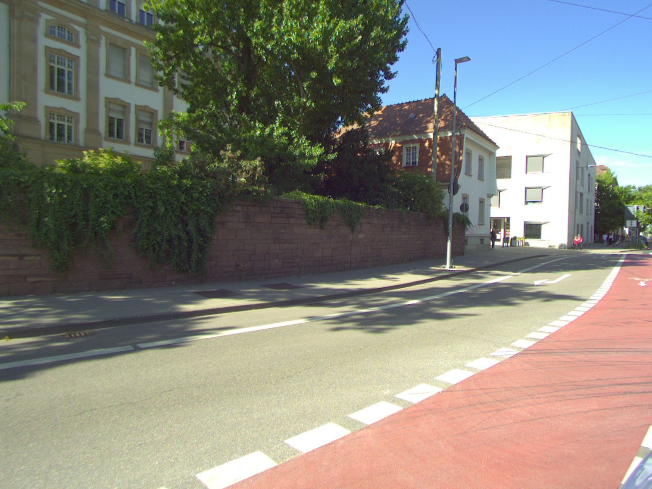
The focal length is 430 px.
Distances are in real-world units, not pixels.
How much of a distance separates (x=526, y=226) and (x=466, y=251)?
71.3 feet

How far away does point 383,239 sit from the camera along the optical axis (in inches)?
711

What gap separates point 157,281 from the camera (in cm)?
1051

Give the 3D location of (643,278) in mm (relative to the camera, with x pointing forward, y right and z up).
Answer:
(14811, 10906, -1136)

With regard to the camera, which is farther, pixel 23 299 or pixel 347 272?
pixel 347 272

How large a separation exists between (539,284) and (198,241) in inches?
400

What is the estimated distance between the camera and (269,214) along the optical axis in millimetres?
12766

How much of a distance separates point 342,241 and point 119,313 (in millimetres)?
9048

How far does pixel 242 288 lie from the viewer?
10.8m

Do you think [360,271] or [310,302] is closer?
[310,302]

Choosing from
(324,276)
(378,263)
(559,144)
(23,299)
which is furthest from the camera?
(559,144)

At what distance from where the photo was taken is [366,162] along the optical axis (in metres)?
21.1

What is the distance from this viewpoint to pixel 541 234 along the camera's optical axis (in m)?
51.5

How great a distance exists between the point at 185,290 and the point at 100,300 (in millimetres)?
1960

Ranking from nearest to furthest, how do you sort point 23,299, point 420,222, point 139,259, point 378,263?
point 23,299 < point 139,259 < point 378,263 < point 420,222

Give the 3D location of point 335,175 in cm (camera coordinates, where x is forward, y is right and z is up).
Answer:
(1977, 46, 308)

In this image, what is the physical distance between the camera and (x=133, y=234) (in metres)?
10.1

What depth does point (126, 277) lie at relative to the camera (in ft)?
33.0

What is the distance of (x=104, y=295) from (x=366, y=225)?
33.4ft

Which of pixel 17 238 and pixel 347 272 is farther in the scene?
pixel 347 272

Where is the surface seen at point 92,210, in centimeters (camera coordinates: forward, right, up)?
(937, -514, 72)

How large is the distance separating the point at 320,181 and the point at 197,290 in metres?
8.42

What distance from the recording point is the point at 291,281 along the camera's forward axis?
12060mm
